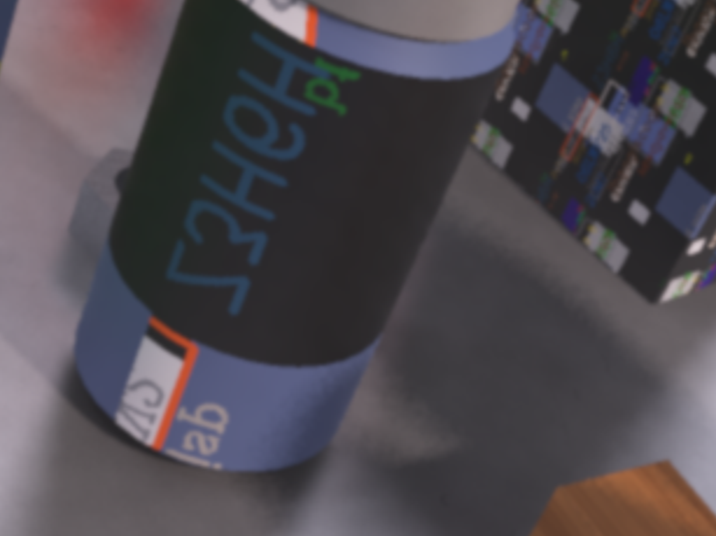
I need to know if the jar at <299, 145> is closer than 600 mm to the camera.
yes
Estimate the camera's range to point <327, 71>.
332 mm
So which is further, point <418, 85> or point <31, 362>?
point <31, 362>
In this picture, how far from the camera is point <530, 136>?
538 mm
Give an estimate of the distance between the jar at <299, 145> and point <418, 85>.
26 mm
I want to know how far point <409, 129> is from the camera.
343 mm
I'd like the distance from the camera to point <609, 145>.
517 mm
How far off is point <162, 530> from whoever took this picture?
381 mm
